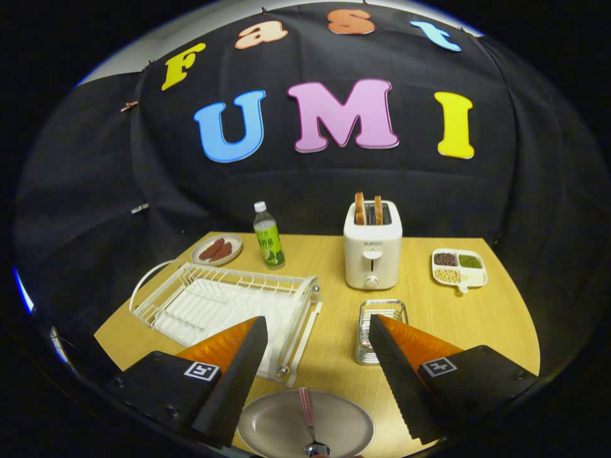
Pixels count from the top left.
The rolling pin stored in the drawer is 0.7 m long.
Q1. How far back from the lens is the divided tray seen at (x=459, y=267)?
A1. 41.1 cm

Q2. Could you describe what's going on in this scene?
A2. A gripper with two black-and-orange fingers is held over a wooden table set with kitchen things, including a toaster, a drying rack, a bottle and some dishes. Behind the table hangs a dark cloth decorated with colorful letters.

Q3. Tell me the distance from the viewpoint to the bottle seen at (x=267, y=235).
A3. 52.0 cm

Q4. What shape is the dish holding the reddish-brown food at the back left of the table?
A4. Round

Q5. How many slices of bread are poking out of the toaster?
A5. Two slices

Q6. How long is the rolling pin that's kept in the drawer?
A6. The rolling pin in the drawer is 0.7 m long.

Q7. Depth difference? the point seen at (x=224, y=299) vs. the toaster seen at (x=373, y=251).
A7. 8.5 cm

